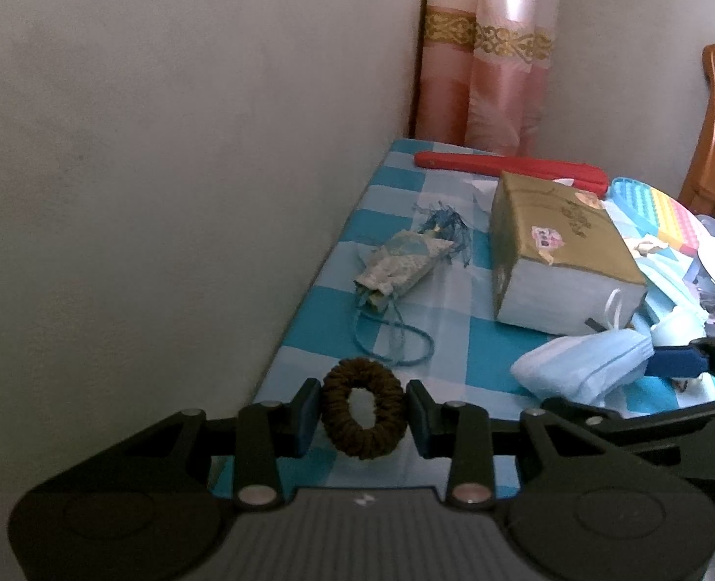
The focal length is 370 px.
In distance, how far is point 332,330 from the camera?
21.4cm

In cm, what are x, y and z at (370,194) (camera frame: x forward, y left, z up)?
(34.8, -1.3, 9.4)

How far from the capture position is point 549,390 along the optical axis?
0.157m

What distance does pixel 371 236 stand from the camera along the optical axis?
0.290 meters

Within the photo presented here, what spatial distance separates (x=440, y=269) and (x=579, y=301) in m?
0.103

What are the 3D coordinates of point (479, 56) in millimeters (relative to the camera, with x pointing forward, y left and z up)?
(455, -185, 361)

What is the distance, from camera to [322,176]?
8.89 inches

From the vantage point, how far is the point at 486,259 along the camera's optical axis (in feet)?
0.890

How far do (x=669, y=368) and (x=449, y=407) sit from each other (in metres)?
0.162

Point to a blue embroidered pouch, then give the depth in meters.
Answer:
[402,266], 0.223 meters

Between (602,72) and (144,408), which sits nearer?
(144,408)

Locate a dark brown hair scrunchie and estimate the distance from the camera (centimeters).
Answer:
(362, 407), 17.2 centimeters

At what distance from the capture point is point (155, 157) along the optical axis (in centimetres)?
8.4

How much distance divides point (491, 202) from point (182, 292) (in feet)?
0.915

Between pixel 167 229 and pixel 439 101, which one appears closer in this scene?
pixel 167 229

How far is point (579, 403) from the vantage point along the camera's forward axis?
0.454ft

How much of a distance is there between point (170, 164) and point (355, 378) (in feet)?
0.345

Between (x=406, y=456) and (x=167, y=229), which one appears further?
(x=406, y=456)

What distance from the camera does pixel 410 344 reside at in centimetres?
20.6
